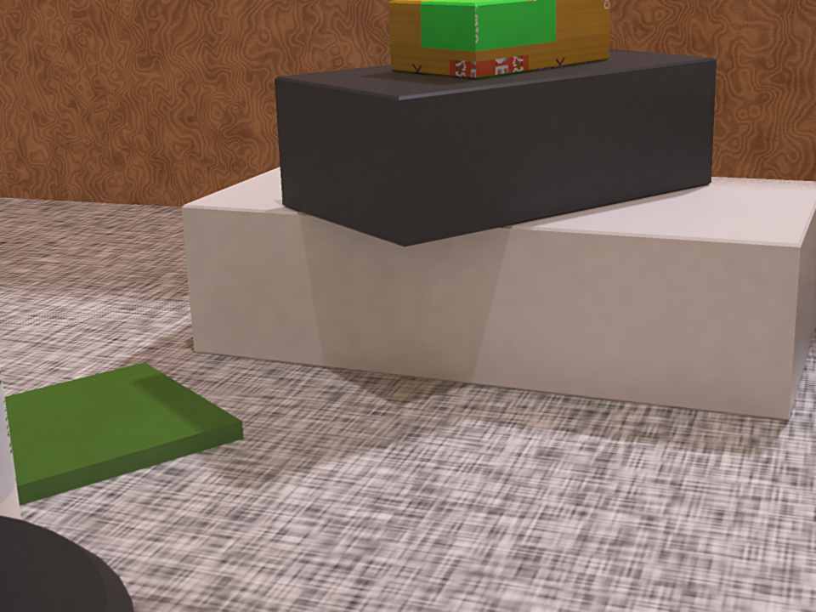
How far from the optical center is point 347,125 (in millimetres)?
350

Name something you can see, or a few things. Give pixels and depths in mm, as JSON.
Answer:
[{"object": "box", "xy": [491, 143], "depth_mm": 348}]

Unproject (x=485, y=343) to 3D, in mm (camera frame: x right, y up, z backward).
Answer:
(24, -12, -373)

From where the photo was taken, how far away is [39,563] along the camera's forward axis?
0.21m

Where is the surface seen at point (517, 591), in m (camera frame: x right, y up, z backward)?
(0.024, -0.061, -0.262)

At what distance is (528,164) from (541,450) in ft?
0.28

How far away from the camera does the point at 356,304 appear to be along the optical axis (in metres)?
0.39

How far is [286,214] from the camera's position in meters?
0.39

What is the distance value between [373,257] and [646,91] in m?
0.10

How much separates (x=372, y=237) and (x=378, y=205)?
0.03 metres

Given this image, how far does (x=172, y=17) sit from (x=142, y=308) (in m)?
0.20

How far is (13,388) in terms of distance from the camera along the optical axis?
1.280 feet

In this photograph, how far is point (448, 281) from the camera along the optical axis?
37.2 centimetres

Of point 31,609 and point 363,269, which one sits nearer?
point 31,609

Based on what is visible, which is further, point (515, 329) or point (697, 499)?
point (515, 329)

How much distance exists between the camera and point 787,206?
1.217 feet

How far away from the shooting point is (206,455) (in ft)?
1.10

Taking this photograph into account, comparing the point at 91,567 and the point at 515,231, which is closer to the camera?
the point at 91,567
